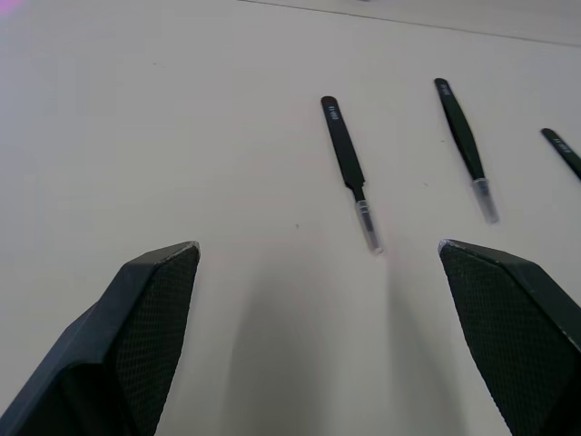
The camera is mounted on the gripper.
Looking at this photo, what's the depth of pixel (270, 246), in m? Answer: I'd say 0.146 m.
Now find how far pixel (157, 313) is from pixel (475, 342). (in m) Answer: Around 0.073 m.
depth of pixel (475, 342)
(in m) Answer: The camera is 0.084 m from pixel (475, 342).
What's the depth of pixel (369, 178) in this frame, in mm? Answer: Depth: 175 mm.
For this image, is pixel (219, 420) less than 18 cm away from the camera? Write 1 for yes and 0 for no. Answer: 1
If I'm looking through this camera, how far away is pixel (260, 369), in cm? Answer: Looks like 11.5 cm.
